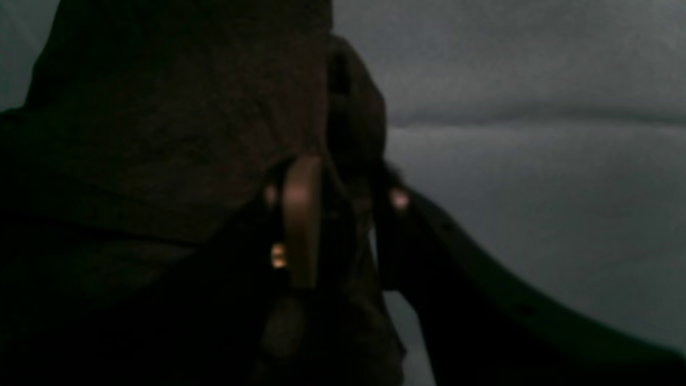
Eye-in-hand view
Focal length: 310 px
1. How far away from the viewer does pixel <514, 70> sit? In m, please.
~0.145 m
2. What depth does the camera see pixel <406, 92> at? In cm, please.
~15.6 cm
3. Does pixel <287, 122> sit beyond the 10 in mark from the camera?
no
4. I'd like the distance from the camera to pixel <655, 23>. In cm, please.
~13.2 cm
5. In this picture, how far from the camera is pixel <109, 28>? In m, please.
~0.166 m
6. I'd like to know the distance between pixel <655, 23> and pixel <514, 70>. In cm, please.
~6.0 cm
